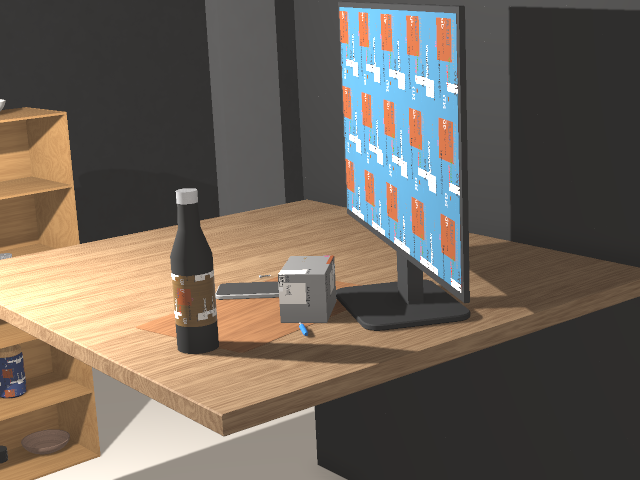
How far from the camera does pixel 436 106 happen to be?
1.471 meters

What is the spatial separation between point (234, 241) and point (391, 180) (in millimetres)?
614

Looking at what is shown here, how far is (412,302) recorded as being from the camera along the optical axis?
67.96 inches

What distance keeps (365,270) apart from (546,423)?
1.641ft

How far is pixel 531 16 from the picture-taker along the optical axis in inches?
78.82

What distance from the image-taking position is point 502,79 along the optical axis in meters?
2.084

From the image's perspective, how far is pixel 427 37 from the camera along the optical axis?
1.479 meters

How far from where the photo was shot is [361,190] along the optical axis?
1.901 meters

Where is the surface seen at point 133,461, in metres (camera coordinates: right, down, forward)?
(-0.485, 0.576, 2.882)

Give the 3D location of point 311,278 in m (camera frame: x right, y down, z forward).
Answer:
(-0.013, 0.058, 1.673)

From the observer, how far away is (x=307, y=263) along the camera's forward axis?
173.4 cm

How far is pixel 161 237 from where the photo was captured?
2318mm

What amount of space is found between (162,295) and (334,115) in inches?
30.91

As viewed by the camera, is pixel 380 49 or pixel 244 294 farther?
pixel 244 294

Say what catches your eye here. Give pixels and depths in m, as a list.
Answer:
- monitor [407,157]: 1.621 m
- phone [247,290]: 1.855 m

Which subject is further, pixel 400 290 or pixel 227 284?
pixel 227 284

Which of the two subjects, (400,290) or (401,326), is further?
(400,290)

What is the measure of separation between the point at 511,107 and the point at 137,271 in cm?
76.2
